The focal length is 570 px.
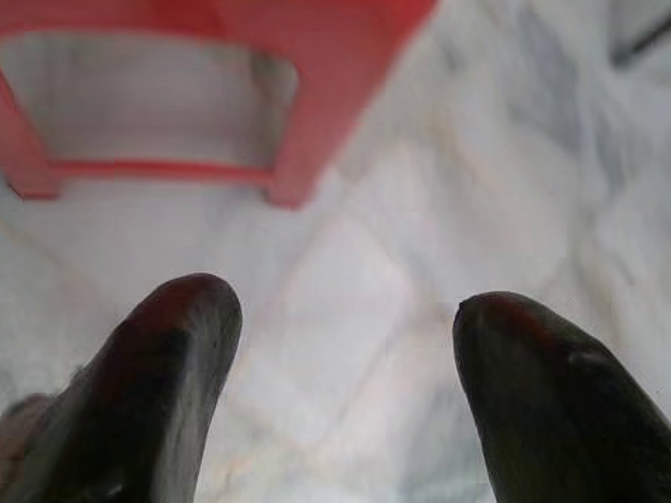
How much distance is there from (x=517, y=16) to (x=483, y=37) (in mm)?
69

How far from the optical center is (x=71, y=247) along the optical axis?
581mm

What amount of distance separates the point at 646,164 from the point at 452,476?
0.52 metres

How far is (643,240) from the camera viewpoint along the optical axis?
32.11 inches

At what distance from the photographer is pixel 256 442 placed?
631 millimetres

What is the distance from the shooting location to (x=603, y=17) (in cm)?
82.8

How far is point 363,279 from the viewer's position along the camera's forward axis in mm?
676

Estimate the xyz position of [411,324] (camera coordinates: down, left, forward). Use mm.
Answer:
(89, -91, 691)

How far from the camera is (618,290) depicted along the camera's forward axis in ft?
2.61

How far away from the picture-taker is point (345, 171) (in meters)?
0.68

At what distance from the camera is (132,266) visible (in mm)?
598

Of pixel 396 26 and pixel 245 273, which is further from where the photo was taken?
pixel 245 273

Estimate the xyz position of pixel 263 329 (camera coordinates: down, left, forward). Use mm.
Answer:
(90, 84, 634)

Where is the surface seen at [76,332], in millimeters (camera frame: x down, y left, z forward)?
(88, 281, 580)

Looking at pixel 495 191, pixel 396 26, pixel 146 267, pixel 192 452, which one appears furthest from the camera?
pixel 495 191

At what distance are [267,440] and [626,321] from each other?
20.61 inches

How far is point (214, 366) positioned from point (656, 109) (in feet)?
3.01

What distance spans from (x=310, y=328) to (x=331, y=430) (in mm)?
125

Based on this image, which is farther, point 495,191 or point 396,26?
point 495,191

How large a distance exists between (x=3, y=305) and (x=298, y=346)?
1.061 feet

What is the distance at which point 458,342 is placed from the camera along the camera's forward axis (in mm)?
105

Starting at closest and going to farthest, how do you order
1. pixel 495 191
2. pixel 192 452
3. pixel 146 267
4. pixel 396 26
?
pixel 192 452
pixel 396 26
pixel 146 267
pixel 495 191
